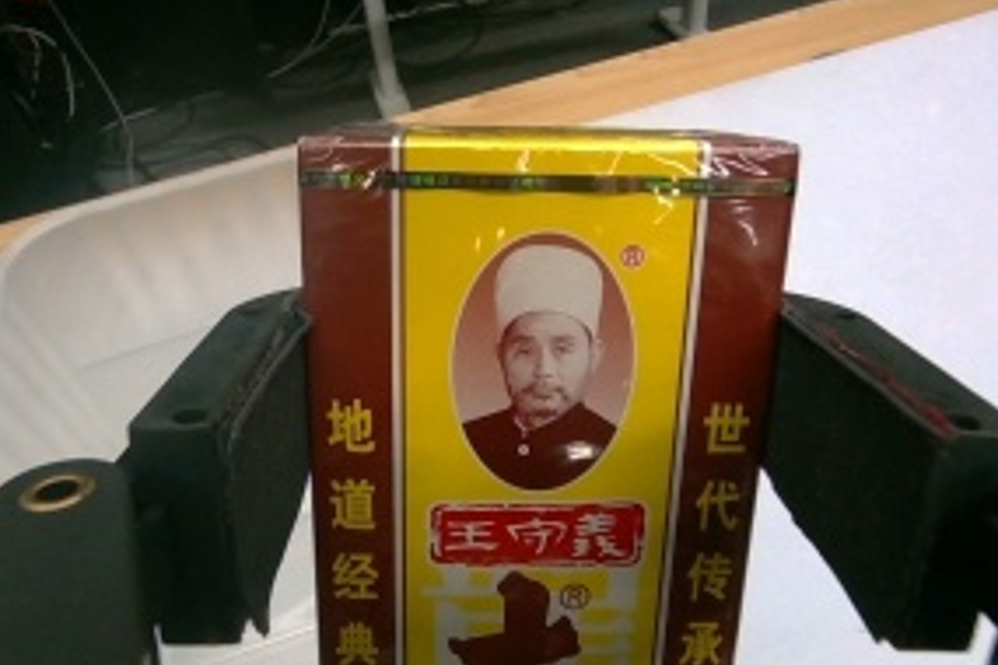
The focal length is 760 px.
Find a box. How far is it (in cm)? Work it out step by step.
Pixel: (541, 264)
Edge pixels: (313, 421), (761, 421)
Size in pixels = 761 − 313 = 448 px
Physical size ≈ 5.4 cm
Distance = focal length × physical size / size in pixels = 760 × 5.4 / 448 = 9.2 cm
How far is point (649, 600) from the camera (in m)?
0.10
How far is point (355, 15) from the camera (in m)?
1.69
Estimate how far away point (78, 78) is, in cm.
156.1
